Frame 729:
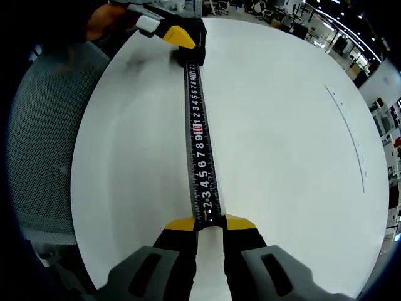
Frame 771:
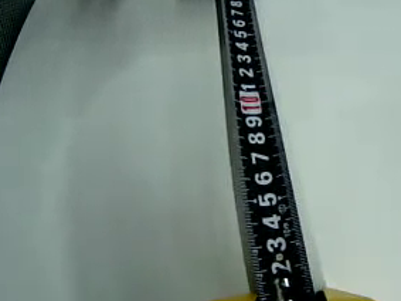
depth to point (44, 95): 204 millimeters
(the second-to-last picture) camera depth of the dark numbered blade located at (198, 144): 135 millimeters
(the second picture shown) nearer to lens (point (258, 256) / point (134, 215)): point (258, 256)
